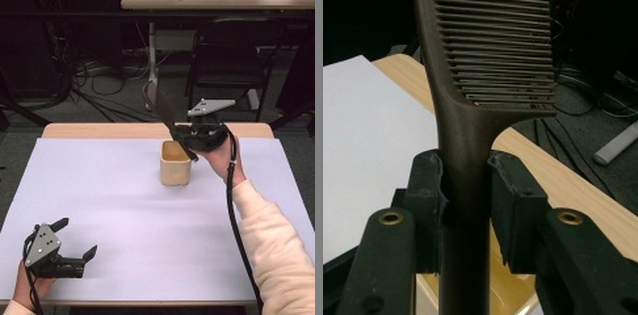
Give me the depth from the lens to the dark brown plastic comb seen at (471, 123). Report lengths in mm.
98
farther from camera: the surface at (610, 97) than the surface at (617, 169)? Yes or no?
Yes.
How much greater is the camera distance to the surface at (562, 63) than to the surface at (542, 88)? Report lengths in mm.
1874
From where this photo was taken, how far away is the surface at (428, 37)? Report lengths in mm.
102
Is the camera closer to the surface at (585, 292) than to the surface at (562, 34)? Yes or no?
Yes.
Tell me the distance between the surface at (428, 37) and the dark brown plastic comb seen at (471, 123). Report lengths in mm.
36
